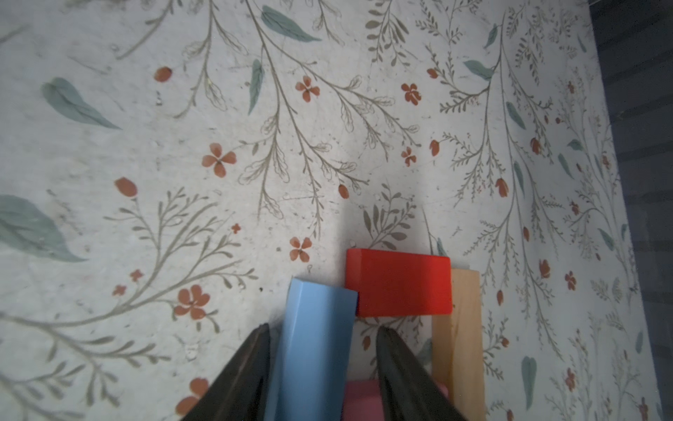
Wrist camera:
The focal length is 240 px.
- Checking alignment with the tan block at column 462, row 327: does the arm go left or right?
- right
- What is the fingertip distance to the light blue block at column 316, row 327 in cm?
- 0.7 centimetres
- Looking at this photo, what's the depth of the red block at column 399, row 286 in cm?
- 11.8 centimetres
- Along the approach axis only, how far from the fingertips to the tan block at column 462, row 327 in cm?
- 2.8 centimetres
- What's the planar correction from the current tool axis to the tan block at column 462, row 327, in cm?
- 7.6 centimetres to the right and 2.7 centimetres down
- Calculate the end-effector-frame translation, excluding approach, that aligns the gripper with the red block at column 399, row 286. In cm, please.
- 3.6 centimetres to the right and 0.2 centimetres up
